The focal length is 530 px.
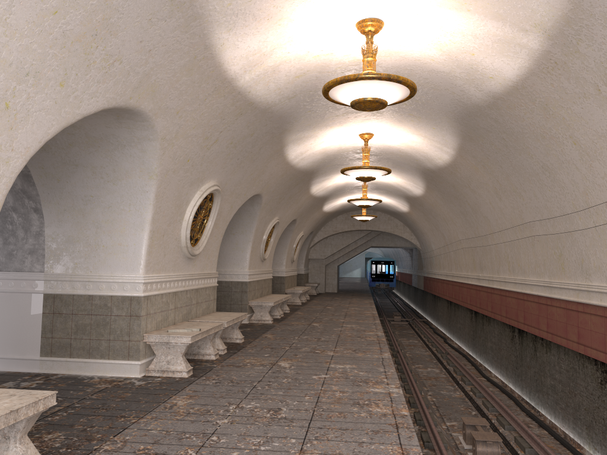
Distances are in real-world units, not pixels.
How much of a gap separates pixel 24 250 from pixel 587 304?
7.25 meters

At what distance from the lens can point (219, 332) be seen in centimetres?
811

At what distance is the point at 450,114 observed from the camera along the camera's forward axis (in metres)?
8.04

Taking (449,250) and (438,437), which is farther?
(449,250)

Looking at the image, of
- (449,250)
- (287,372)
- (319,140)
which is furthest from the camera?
(449,250)

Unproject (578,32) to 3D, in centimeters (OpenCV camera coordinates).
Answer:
(236, -167, 451)

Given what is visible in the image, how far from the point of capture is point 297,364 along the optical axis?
740 cm

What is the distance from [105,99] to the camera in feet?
14.7

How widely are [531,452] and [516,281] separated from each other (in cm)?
374

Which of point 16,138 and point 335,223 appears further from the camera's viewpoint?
point 335,223

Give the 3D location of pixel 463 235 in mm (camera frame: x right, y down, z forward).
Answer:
(4309, 216, 14178)

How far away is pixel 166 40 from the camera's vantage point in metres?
4.56

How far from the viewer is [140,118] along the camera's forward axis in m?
5.29

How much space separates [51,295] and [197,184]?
7.83ft

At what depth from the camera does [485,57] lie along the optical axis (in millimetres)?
5826

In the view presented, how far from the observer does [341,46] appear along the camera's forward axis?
20.4 ft

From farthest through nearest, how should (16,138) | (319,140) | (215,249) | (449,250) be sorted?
(449,250) > (319,140) > (215,249) > (16,138)

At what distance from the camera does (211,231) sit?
9012 mm

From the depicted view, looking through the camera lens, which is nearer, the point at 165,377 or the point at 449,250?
the point at 165,377

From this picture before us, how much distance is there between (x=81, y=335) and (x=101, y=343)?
276 millimetres

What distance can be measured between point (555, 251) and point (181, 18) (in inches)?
246

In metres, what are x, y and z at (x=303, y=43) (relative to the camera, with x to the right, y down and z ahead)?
(0.00, -2.08, 5.93)

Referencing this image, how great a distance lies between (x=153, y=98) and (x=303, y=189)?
9195 millimetres
